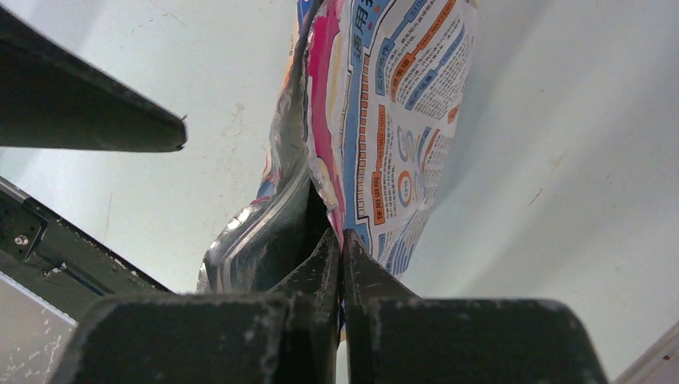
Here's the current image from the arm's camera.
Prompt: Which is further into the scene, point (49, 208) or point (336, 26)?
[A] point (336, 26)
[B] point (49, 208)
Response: B

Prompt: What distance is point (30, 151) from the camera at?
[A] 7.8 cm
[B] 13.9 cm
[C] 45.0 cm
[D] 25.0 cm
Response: C

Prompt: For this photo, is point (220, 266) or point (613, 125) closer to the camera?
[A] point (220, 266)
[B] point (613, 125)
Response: A

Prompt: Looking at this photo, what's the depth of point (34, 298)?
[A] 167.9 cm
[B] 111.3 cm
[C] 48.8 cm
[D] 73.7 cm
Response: C

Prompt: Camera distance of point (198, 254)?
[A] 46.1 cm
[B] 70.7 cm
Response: A

